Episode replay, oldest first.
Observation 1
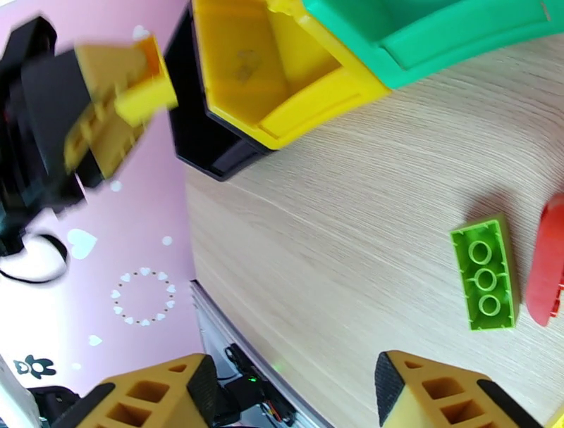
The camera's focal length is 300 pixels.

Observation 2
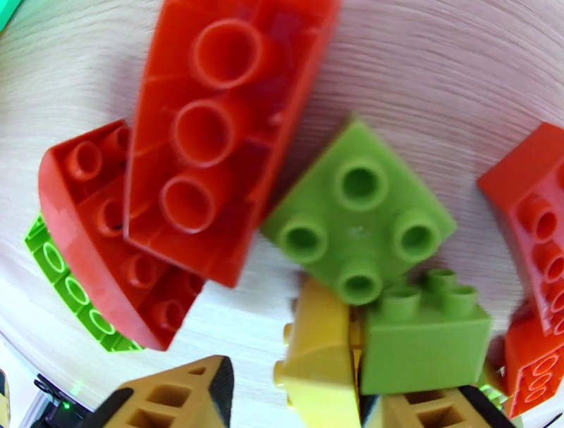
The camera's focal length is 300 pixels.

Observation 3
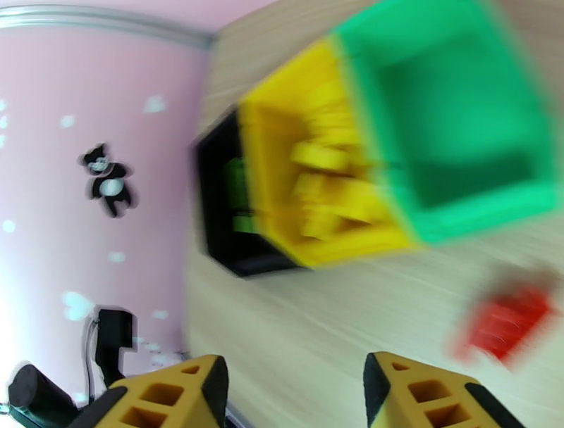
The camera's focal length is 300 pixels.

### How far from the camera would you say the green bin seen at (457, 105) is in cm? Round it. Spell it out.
Twenty centimetres.

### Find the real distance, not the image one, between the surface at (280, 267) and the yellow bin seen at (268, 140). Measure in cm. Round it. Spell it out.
Thirteen centimetres.

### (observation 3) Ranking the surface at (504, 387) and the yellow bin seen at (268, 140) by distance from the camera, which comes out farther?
The yellow bin seen at (268, 140).

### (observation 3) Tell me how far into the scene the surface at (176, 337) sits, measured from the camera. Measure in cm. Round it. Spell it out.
Sixty-four centimetres.

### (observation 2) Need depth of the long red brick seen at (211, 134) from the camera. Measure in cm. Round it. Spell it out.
Six centimetres.

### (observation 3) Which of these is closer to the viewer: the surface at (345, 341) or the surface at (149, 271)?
The surface at (345, 341).

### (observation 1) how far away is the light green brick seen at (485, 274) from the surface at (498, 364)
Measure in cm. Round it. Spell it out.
Eight centimetres.

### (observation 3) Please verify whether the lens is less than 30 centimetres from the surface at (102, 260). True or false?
False.

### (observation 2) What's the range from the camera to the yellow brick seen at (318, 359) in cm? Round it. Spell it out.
Six centimetres.

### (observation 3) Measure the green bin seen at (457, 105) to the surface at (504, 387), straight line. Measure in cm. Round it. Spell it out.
Twenty-five centimetres.

